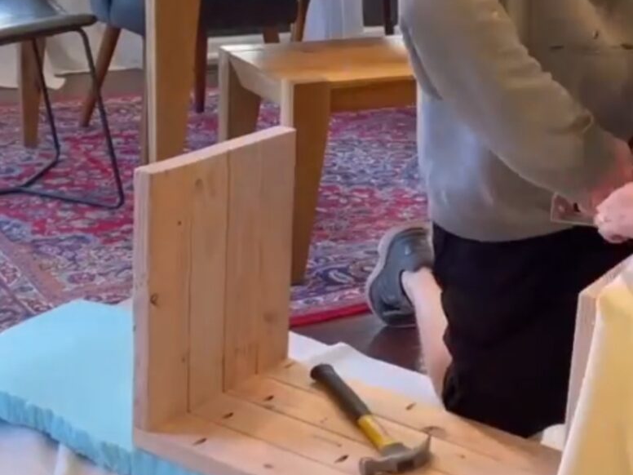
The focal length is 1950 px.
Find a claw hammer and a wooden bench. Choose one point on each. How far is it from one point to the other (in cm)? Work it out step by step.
Claw hammer: pixel (371, 428), depth ≈ 371.7 cm
Wooden bench: pixel (274, 395), depth ≈ 390.4 cm
Offset in the image plane ≈ 20.5 cm
Depth offset = 390.4 − 371.7 = 18.7 cm
Straight-line distance = √(offset in the image plane² + depth offset²) = √(20.5² + 18.7²) = 27.7 cm
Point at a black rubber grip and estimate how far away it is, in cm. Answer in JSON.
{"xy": [340, 391], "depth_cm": 386.0}
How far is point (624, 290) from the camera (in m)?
3.129
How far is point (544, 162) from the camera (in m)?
3.485
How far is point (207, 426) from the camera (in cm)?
373.5
